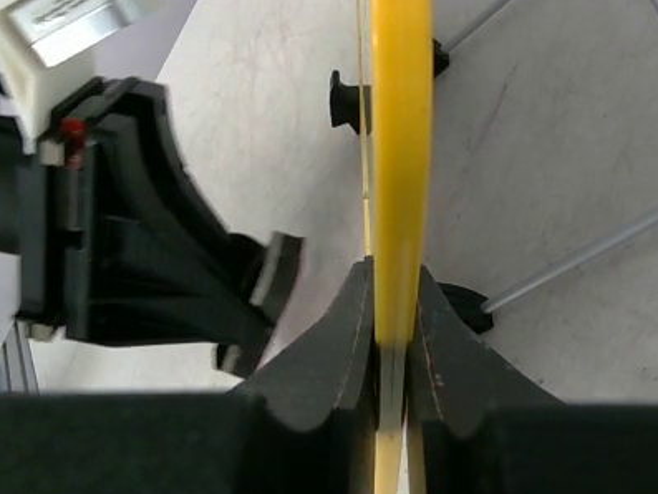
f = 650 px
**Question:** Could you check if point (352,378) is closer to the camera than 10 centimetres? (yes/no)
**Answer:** Yes

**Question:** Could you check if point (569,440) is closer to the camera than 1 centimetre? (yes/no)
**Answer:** No

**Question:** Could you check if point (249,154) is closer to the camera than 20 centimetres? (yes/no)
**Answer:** No

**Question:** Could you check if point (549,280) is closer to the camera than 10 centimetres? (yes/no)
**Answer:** No

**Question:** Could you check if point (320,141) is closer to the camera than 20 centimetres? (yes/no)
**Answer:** No

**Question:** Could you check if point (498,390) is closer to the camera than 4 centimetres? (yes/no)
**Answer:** No

